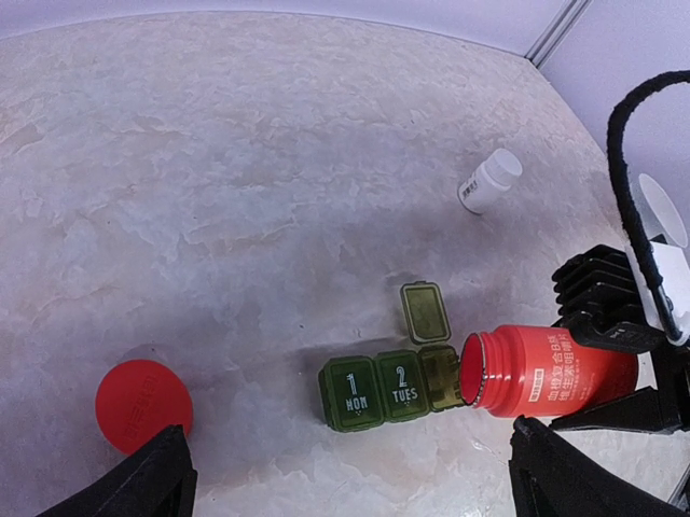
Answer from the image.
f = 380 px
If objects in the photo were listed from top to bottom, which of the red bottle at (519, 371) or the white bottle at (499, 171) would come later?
the red bottle
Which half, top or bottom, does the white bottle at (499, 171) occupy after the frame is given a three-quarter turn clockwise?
top
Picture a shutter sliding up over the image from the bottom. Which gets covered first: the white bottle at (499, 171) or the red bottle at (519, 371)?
the red bottle
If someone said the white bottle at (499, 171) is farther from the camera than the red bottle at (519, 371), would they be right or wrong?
right
